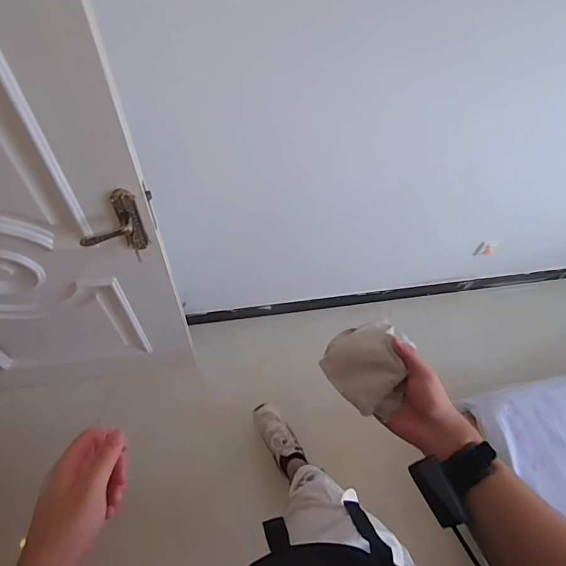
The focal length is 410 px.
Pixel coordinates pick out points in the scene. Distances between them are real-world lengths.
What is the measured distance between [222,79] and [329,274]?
946 millimetres

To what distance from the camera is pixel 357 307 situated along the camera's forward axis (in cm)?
189.7

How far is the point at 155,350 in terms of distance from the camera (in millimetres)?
1457

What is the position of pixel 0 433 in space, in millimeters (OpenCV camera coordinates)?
(-1014, 535, 1483)

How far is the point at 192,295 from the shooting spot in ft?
5.588

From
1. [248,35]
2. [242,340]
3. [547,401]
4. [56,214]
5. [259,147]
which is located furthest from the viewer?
[242,340]

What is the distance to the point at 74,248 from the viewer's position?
93.7 cm

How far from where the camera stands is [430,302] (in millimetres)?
1937

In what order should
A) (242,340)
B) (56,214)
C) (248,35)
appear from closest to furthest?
1. (56,214)
2. (248,35)
3. (242,340)

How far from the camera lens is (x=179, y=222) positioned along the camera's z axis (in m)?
1.605

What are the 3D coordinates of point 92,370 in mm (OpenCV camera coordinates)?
(-701, 317, 1510)

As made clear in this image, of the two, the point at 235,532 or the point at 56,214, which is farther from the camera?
the point at 235,532

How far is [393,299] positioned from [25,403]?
155.1cm

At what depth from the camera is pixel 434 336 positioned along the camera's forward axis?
1.911 meters

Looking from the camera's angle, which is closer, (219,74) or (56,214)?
(56,214)

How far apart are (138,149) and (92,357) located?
30.89 inches

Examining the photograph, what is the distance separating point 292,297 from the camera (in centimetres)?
186.0

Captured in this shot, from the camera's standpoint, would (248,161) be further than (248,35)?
Yes

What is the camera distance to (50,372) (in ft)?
4.845

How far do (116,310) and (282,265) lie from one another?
0.807 metres

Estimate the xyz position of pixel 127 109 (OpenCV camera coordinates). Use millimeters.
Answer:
(-550, -614, 1364)

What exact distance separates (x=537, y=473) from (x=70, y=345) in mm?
1470

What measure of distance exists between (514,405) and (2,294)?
1.430 metres
